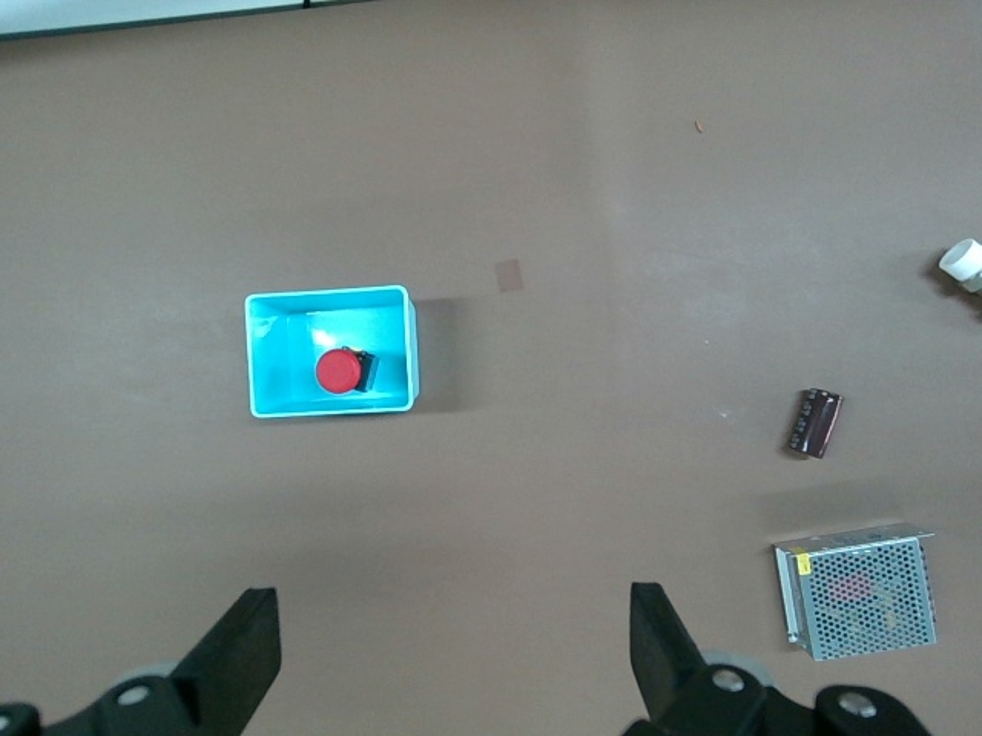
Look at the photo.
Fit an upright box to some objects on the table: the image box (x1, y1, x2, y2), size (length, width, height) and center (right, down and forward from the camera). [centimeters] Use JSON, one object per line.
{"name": "metal power supply", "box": [775, 524, 936, 661], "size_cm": [12.5, 10.8, 3.3], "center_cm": [33.4, 20.5, 53.9]}

